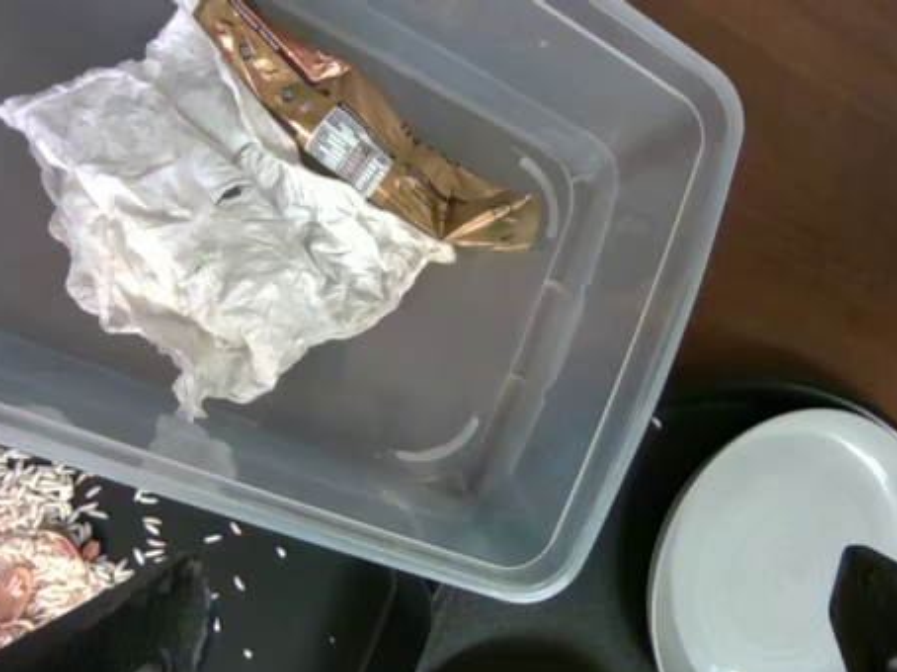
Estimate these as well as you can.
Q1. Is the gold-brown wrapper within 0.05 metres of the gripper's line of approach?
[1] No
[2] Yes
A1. 1

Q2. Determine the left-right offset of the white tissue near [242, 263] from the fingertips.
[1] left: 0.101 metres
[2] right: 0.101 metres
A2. 1

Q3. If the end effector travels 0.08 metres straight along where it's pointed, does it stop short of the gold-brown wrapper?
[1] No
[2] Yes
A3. 2

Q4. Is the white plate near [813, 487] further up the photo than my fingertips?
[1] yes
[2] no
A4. 1

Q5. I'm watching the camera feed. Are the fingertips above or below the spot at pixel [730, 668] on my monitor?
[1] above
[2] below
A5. 1

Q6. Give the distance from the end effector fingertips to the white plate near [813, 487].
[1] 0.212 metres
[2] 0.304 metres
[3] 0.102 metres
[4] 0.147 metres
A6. 2

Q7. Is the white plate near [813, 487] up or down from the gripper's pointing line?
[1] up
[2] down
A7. 2

